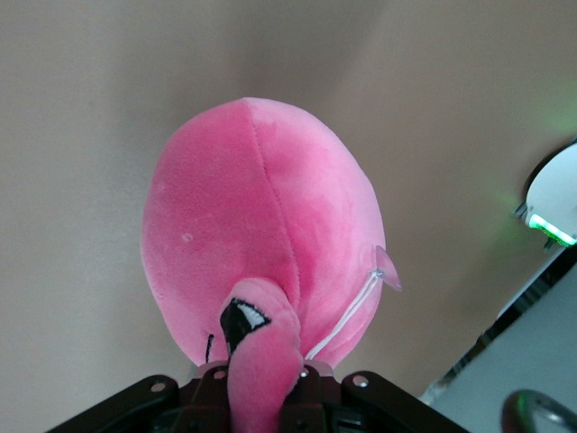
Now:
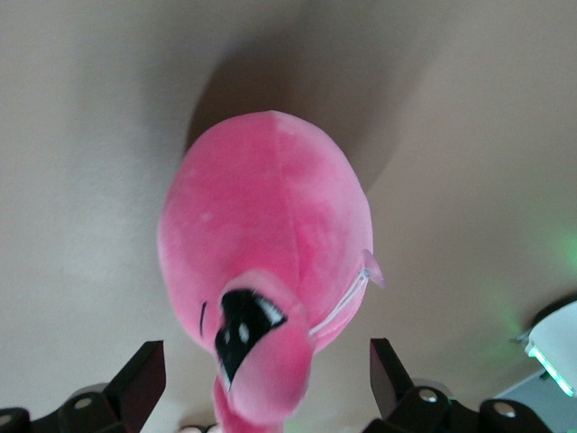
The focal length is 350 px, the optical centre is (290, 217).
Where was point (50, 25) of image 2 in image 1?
out of view
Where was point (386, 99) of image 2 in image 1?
out of view
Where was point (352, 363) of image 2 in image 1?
hidden
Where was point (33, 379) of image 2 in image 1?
[62, 264]
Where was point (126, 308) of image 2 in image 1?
[147, 158]
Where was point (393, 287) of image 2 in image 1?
[392, 129]
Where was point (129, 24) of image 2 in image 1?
out of view
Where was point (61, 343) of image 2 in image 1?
[87, 210]
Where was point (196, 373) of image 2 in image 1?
hidden
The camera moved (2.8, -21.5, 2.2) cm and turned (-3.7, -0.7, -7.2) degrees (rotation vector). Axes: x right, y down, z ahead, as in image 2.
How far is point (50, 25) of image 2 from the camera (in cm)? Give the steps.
Match in image 1: out of view, so can't triangulate
Estimated depth ≈ 19.9 cm
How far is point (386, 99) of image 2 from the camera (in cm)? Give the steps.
Match in image 1: out of view, so can't triangulate
Estimated depth ≈ 26.1 cm
